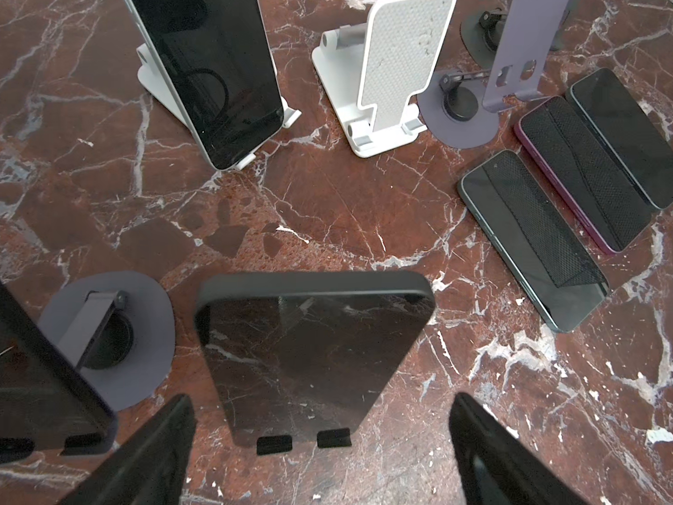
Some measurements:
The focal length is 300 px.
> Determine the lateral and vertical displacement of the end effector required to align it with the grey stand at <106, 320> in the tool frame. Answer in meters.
Left: 0.130 m; down: 0.034 m.
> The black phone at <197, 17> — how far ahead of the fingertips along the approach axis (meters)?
0.132 m.
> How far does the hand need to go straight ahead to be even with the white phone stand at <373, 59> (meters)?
0.169 m.
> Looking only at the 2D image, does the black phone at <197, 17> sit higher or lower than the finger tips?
Higher.
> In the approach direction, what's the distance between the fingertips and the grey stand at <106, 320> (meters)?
0.083 m.
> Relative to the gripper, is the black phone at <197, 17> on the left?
Yes.
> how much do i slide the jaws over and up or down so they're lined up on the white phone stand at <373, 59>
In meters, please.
Right: 0.037 m; up: 0.099 m.
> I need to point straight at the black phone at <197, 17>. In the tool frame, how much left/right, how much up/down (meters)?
Left: 0.064 m; up: 0.115 m.
